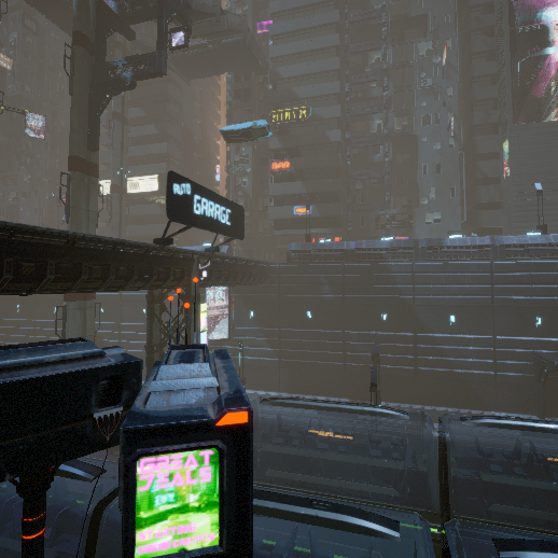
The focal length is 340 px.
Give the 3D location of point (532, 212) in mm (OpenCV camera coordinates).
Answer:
(27248, -7161, 35918)

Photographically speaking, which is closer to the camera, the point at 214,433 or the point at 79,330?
the point at 214,433

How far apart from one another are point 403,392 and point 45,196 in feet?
216

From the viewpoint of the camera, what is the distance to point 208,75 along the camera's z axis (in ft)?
150

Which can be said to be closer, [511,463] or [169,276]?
[511,463]

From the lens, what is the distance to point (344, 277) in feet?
101

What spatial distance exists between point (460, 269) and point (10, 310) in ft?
164

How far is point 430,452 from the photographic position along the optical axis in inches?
551

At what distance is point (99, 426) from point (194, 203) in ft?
38.5

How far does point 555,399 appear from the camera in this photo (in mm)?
26416

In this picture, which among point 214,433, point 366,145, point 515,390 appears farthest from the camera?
point 366,145

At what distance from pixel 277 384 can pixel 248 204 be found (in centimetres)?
2389

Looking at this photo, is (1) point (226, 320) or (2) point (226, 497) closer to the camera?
(2) point (226, 497)

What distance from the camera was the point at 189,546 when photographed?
321 centimetres

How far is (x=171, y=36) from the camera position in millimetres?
23606

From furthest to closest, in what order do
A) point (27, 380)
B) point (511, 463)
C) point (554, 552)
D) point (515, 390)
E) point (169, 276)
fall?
point (515, 390) > point (169, 276) > point (511, 463) > point (554, 552) > point (27, 380)

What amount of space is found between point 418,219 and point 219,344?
27159 mm

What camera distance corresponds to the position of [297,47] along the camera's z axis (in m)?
42.0

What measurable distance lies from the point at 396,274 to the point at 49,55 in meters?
72.8

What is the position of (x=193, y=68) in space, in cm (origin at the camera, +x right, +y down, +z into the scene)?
(-1117, -2766, 4400)

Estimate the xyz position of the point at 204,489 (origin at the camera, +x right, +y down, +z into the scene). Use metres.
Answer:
(-0.67, 1.89, 3.24)

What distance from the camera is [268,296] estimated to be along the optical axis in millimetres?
33020

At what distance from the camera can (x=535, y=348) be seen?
87.3 ft
